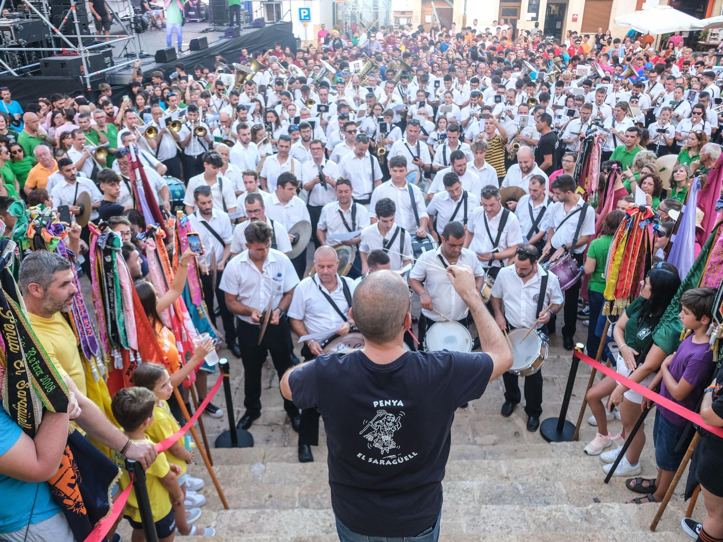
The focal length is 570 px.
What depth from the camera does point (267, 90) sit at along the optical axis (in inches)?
640

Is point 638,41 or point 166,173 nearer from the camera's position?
point 166,173

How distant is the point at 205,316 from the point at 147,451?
307 cm

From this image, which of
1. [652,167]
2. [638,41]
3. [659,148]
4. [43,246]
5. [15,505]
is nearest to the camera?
[15,505]

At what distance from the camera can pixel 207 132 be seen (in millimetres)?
10783

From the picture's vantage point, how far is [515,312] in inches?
226

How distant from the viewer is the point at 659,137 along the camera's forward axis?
37.3 ft

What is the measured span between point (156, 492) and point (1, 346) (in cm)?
175

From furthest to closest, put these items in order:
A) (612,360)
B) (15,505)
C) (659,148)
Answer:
(659,148), (612,360), (15,505)

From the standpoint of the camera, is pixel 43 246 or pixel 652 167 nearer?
pixel 43 246

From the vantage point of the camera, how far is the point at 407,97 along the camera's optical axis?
15.6m

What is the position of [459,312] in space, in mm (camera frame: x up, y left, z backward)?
(-434, -1024, -5930)

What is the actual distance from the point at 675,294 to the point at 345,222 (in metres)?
4.19

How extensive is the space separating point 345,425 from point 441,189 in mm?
6404

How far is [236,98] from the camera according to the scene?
13.3 meters

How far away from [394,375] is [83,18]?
20.4 metres

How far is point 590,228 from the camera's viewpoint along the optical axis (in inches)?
276

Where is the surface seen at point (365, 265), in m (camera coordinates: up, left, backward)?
(0.06, -0.05, -6.69)

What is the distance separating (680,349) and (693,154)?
578 centimetres

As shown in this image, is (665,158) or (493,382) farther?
(665,158)

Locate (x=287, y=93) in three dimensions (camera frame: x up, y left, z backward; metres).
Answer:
(4.37, 1.83, -13.96)

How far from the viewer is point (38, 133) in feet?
33.3

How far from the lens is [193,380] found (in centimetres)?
505
